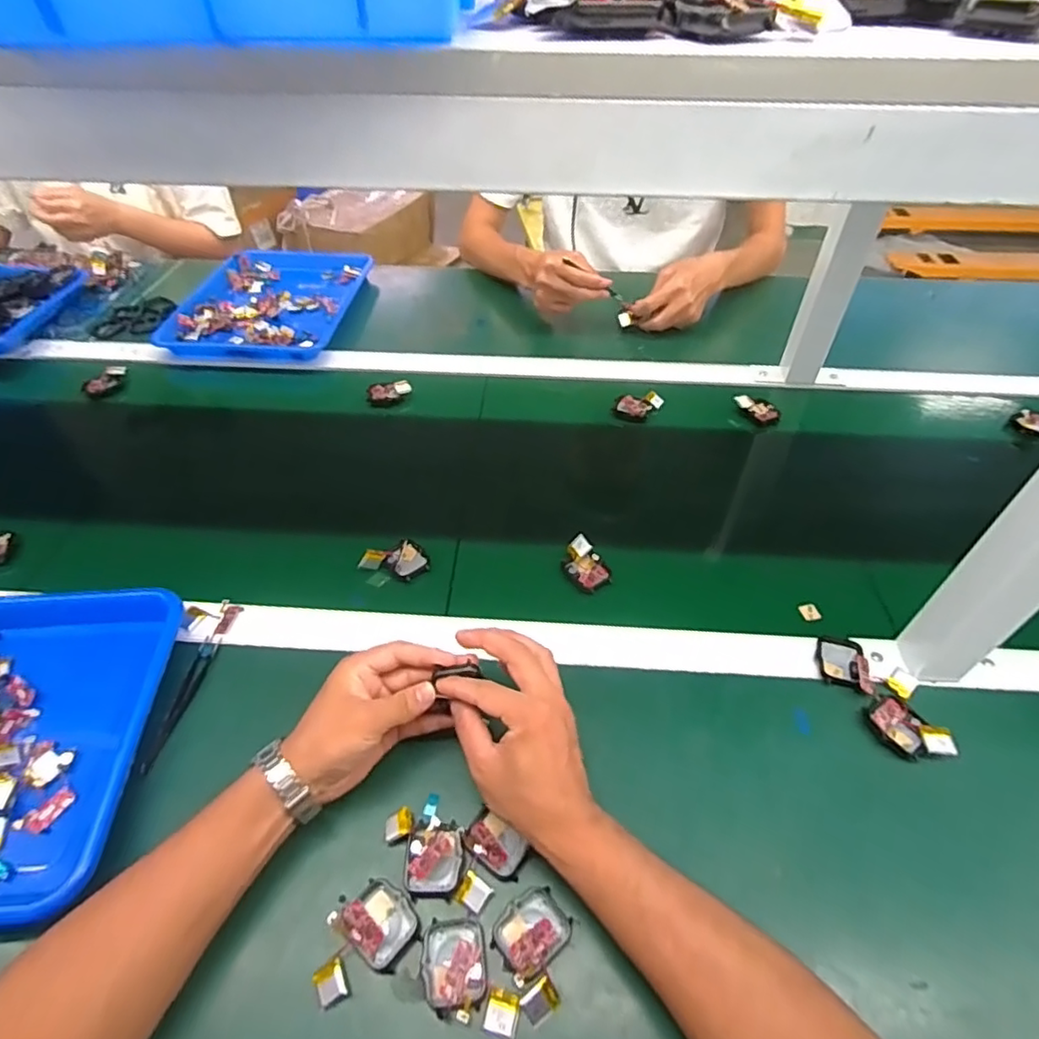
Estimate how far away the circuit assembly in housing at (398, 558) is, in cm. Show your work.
Opposite edges: (359, 569), (425, 551)
Actual span ~ 6.8 cm
Apparent span = sqrt((425 - 359)**2 + (569 - 551)**2) = 68 px
Focal length ~ 600 px
Distance = focal length * actual span / apparent span = 600 * 6.8 / 68 = 60.0 cm
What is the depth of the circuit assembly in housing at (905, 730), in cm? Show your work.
Opposite edges: (872, 702), (956, 757)
Actual span ~ 7.9 cm
Apparent span = sqrt((956 - 872)**2 + (757 - 702)**2) = 100 px
Distance = focal length * actual span / apparent span = 600 * 7.9 / 100 = 47.4 cm
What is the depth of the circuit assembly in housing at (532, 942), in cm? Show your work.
Opposite edges: (504, 965), (572, 919)
Actual span ~ 5.2 cm
Apparent span = sqrt((572 - 504)**2 + (965 - 919)**2) = 82 px
Distance = focal length * actual span / apparent span = 600 * 5.2 / 82 = 38.0 cm
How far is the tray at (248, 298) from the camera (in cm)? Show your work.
Opposite edges: (153, 343), (372, 260)
Actual span ~ 37.2 cm
Apparent span = sqrt((372 - 153)**2 + (343 - 260)**2) = 234 px
Distance = focal length * actual span / apparent span = 600 * 37.2 / 234 = 95.4 cm
